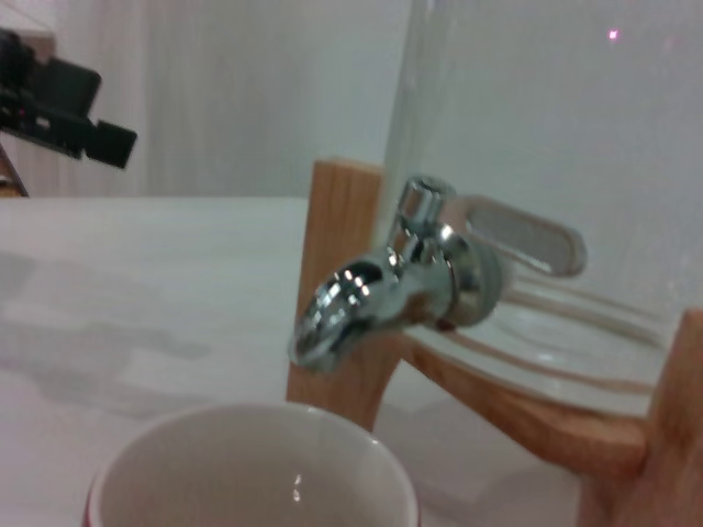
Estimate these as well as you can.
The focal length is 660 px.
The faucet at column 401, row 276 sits 7.7 in from the camera.
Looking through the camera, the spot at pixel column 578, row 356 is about 8.3 in away.
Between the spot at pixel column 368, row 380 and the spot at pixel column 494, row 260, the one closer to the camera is the spot at pixel column 494, row 260.
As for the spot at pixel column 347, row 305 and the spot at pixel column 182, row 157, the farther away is the spot at pixel column 182, row 157.
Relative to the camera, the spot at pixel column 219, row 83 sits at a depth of 34.9 in.
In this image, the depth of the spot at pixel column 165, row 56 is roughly 38.5 in.
